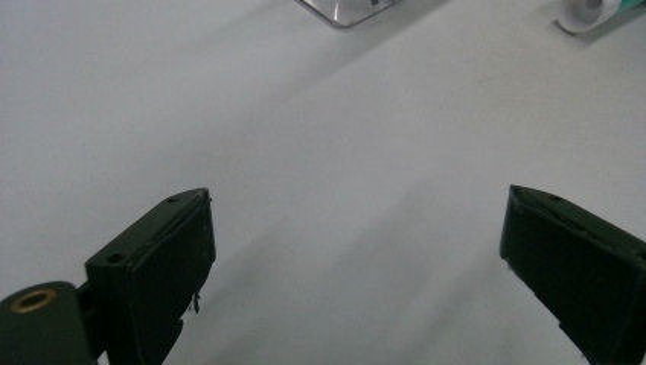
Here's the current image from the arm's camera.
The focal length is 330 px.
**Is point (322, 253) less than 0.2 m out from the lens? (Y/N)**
Y

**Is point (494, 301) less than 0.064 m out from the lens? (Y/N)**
N

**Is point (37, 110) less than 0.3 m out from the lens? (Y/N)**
Y

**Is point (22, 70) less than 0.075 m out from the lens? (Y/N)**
N

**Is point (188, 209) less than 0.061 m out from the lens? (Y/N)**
N

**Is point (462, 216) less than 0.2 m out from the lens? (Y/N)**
Y

